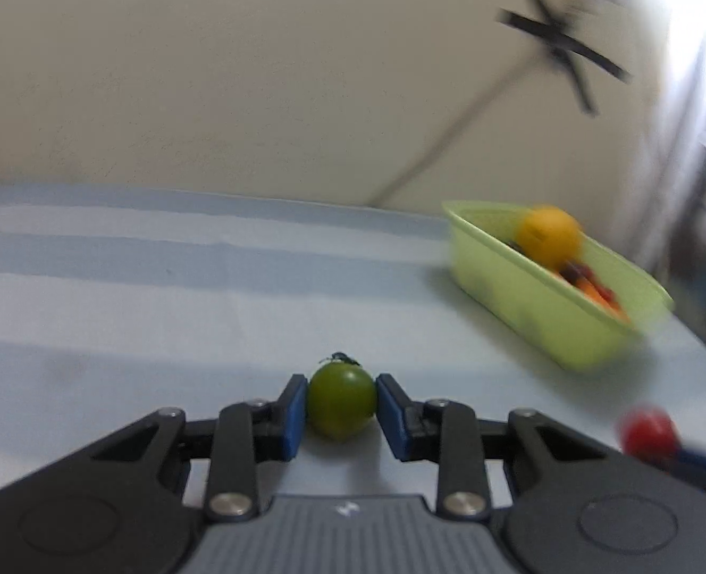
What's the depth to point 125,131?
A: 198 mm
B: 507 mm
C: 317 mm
C: 317 mm
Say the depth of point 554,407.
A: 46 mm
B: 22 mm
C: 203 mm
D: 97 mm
C: 203 mm
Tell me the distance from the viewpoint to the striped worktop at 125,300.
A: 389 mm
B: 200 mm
B: 200 mm
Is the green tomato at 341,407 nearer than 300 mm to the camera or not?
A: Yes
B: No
A: Yes
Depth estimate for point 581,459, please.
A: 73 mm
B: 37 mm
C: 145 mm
A: 73 mm
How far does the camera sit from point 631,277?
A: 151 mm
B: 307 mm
B: 307 mm
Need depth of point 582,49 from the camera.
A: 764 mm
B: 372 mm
B: 372 mm
